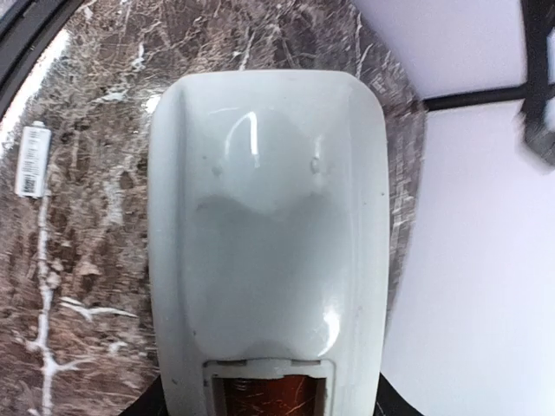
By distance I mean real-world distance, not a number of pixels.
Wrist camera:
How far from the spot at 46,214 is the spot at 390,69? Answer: 656 millimeters.
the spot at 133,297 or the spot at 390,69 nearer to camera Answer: The spot at 133,297.
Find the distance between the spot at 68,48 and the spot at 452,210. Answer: 739 millimeters.
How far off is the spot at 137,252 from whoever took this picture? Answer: 251 millimeters.
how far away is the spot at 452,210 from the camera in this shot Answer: 600 millimeters.
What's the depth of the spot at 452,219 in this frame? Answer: 590 millimeters.
